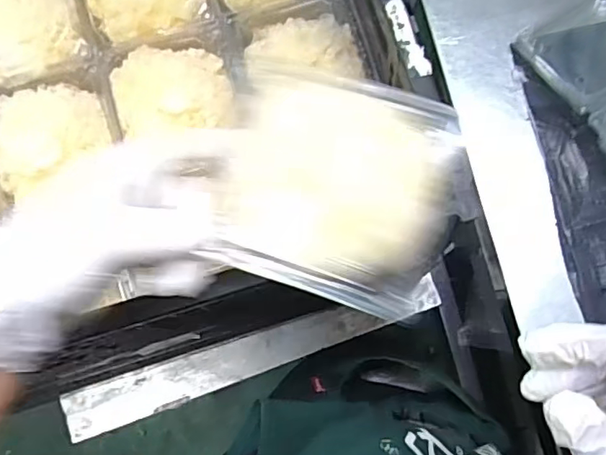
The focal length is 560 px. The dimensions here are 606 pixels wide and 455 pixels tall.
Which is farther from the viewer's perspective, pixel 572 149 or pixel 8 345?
pixel 572 149

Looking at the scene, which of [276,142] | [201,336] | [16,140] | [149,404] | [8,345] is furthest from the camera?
[149,404]

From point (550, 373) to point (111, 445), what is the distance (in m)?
1.222

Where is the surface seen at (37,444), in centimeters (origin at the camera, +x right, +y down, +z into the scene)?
(-57.6, 48.0, 130.4)

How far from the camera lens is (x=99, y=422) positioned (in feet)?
2.647

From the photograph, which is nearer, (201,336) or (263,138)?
(263,138)

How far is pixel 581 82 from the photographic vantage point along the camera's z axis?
0.550m

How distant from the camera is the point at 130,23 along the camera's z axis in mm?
529

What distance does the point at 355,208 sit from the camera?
31.1cm

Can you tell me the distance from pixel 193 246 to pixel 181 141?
0.059 m

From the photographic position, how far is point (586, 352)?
0.891ft

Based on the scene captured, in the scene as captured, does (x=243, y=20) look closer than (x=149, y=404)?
Yes

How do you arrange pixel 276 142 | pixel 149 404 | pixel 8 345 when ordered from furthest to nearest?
pixel 149 404
pixel 276 142
pixel 8 345

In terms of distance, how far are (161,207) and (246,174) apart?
49 mm

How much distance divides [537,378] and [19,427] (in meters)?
1.301

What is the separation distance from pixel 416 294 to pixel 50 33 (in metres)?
0.528

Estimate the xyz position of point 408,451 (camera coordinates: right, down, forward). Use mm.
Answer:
(58, 124, 300)

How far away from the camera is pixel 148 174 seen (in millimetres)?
320

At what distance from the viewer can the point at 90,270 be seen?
0.976 feet

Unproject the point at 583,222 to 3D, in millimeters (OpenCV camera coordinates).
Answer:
(285, -6, 541)

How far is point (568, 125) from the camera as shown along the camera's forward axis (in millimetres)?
557

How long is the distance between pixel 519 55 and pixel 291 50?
24.8cm

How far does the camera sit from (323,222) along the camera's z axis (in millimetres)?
316
